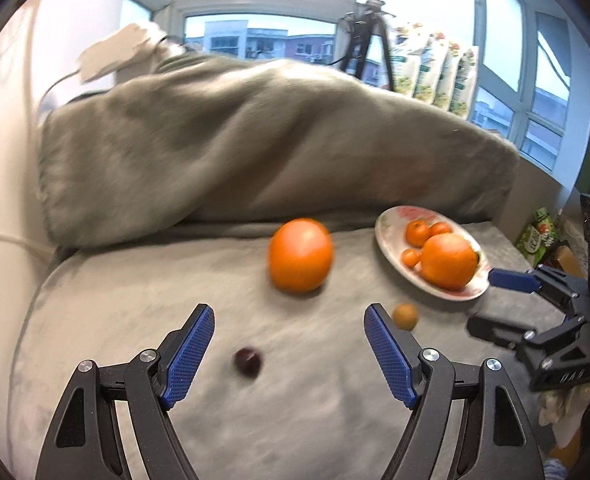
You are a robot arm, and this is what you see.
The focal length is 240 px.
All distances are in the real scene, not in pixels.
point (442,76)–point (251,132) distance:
49.7 cm
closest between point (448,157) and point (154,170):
Point (154,170)
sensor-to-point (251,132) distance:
21.2 cm
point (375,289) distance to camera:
24.6 cm
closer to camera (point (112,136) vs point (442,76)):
Point (112,136)
